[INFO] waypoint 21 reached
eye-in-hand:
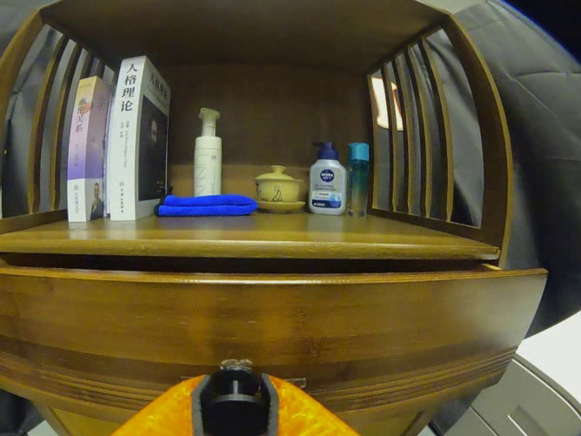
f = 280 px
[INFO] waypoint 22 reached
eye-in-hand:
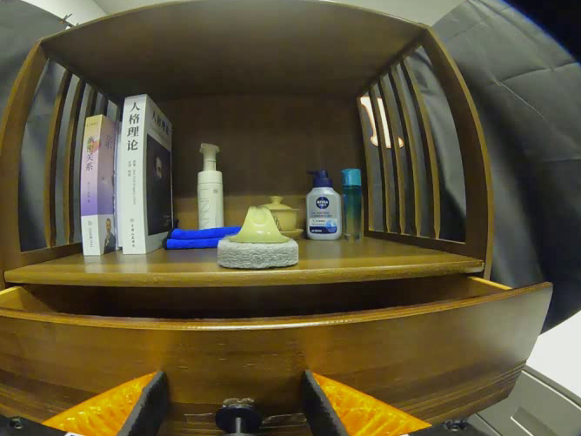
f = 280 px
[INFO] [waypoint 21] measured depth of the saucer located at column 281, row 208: 0.443 meters
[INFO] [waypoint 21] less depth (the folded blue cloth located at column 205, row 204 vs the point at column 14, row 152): the folded blue cloth located at column 205, row 204
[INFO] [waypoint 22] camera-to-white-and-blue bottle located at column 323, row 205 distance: 0.502 meters
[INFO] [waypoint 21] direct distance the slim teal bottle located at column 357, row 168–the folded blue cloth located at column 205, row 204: 0.254 meters
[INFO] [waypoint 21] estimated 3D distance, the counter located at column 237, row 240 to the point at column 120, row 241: 0.090 meters
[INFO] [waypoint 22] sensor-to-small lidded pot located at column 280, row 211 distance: 0.467 meters
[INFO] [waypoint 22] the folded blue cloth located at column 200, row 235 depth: 0.403 meters
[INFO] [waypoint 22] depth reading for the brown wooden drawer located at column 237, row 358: 0.127 meters
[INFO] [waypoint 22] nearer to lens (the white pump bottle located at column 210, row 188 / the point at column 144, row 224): the point at column 144, row 224
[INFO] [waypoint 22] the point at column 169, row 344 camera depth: 0.121 meters
